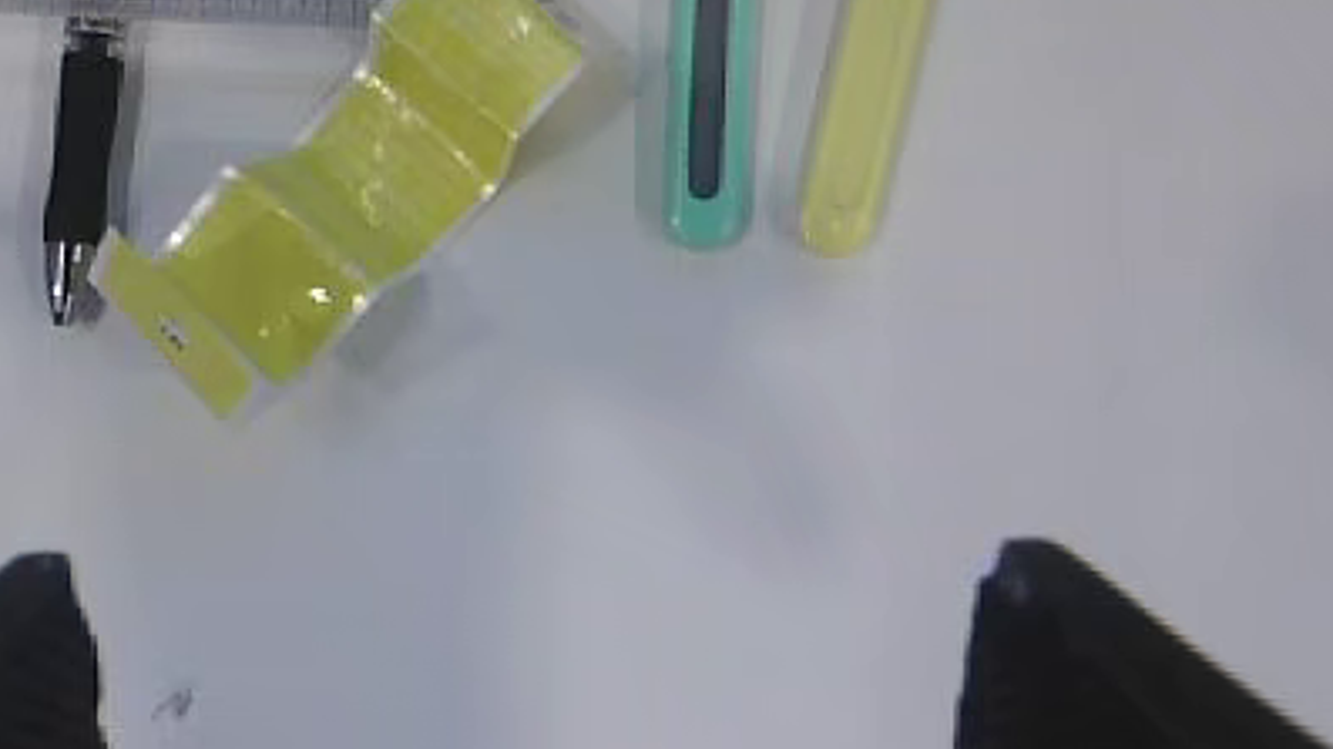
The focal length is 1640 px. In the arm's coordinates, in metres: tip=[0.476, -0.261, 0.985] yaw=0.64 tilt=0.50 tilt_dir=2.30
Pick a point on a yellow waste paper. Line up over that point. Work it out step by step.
Yellow waste paper: pixel (344, 179)
Going straight down, the gripper lands at: (543, 449)
Offset right in the picture ≈ -0.040 m
Offset up in the picture ≈ 0.053 m
Picture right, in the arm's axes = (cos(yaw), sin(yaw)) = (cos(0.64), sin(0.64)) = (0.802, 0.597)
Picture up, in the arm's axes = (-sin(yaw), cos(yaw)) = (-0.597, 0.802)
Move = offset right * picture right + offset up * picture up = -0.040 * (0.802, 0.597) + 0.053 * (-0.597, 0.802) = (-0.064, 0.019) m
Goal = tip + move = (0.476, -0.261) + (-0.064, 0.019) = (0.412, -0.242) m
Distance to move = sqrt((-0.064)^2 + 0.019^2) = 0.067 m
Already lined up (within 0.02 m)? 0.067 >= 0.02, so no
